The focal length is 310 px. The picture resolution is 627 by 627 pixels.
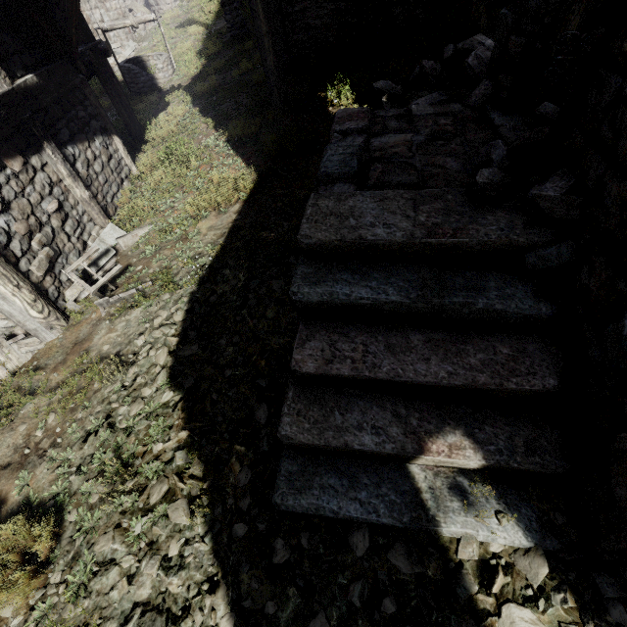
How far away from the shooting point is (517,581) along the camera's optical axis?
90.7 inches

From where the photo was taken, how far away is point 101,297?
5.23m

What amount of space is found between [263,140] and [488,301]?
6.11 metres

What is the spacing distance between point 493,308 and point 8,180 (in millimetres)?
6565

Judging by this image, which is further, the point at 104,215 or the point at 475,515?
the point at 104,215

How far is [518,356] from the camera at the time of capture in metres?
2.68

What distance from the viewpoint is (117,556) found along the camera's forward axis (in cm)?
294

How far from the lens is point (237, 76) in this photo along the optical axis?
1047 centimetres

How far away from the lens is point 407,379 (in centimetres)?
272

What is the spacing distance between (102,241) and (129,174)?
111 inches

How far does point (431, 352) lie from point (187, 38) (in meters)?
19.4

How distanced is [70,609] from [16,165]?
18.7 ft

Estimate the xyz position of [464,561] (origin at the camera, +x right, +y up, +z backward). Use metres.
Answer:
(1.17, -1.92, -2.42)

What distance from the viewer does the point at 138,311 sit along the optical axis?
490cm

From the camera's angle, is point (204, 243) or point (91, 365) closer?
point (91, 365)

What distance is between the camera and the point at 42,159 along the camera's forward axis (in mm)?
5258

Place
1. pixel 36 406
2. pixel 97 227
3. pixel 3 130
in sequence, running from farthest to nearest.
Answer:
pixel 97 227
pixel 3 130
pixel 36 406

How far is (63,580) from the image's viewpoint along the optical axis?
2.91 metres

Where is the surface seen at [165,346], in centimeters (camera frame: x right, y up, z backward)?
(-203, -45, -429)

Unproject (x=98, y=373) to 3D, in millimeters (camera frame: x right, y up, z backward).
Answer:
(-2955, -828, -4309)

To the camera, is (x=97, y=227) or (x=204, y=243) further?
(x=97, y=227)

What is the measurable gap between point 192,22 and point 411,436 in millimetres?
21938

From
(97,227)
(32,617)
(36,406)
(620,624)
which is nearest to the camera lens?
(620,624)
